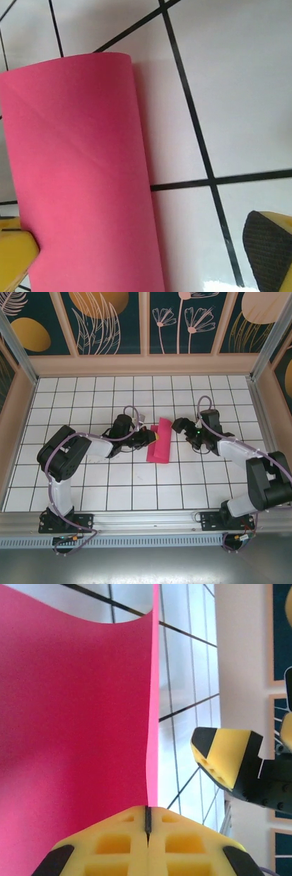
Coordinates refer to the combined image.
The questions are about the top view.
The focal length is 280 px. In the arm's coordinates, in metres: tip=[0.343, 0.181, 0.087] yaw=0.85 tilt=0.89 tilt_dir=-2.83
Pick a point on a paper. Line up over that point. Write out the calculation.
Paper: at (78, 172)
Where the gripper would land: (217, 184)
Error right in the picture: about -0.053 m
Error up in the picture: about 0.006 m
Picture right, in the arm's axes = (cos(yaw), sin(yaw)) = (cos(0.85), sin(0.85)) = (0.660, 0.751)
Picture up, in the arm's axes = (-sin(yaw), cos(yaw)) = (-0.751, 0.660)
Move = error right * picture right + error up * picture up = -0.053 * (0.660, 0.751) + 0.006 * (-0.751, 0.660) = (-0.039, -0.036) m
Target = tip + move = (0.343, 0.181) + (-0.039, -0.036) = (0.304, 0.145) m
Length of the move = sqrt((-0.039)^2 + (-0.036)^2) = 0.053 m
Lined up before the move (within 0.02 m)? 0.053 >= 0.02, so no
